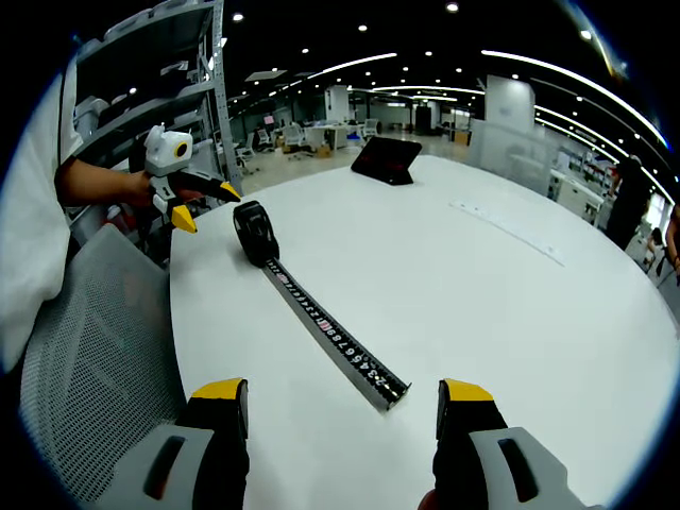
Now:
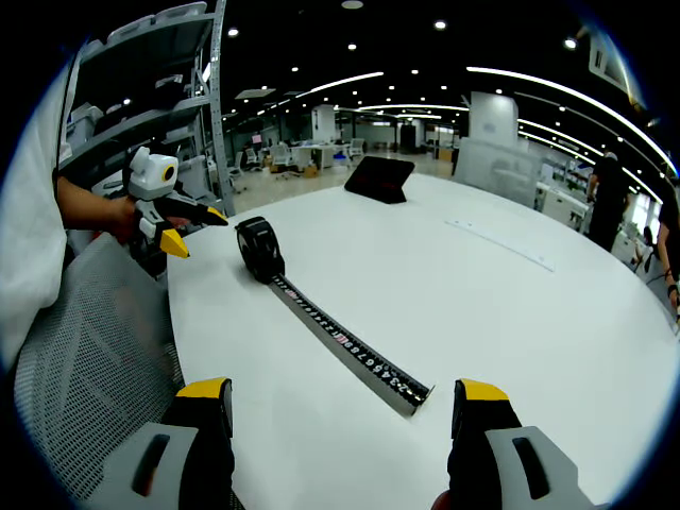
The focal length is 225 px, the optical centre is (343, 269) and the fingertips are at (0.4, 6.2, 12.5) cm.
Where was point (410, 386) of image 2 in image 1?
[388, 380]
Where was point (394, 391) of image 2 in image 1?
[370, 384]
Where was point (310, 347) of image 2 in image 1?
[297, 335]
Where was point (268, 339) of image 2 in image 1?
[256, 324]
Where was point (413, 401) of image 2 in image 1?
[389, 396]
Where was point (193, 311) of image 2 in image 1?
[192, 297]
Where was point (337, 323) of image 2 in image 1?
[322, 309]
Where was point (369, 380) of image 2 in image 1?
[348, 371]
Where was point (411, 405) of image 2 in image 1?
[385, 400]
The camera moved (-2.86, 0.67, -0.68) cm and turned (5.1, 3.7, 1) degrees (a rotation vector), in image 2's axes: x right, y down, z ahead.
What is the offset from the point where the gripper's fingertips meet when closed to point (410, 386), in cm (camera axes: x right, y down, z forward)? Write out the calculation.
In image 1: (388, 380)
Lens distortion: too large to triangulate
Estimated depth ≈ 16.6 cm
Right of the camera ≈ 5.7 cm
Down from the camera ≈ 9.9 cm
Offset = (right, down, depth) - fingertips = (5.7, 9.9, 16.6) - (0.4, 6.2, 12.5) = (5.3, 3.7, 4.1) cm
Would closing now pinch that exact spot? no
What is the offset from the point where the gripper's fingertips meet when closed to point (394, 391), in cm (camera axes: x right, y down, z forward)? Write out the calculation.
In image 1: (370, 384)
Lens distortion: too large to triangulate
Estimated depth ≈ 16.5 cm
Right of the camera ≈ 4.3 cm
Down from the camera ≈ 10.2 cm
Offset = (right, down, depth) - fingertips = (4.3, 10.2, 16.5) - (0.4, 6.2, 12.5) = (3.9, 4.0, 4.0) cm
Would closing now pinch that exact spot? no
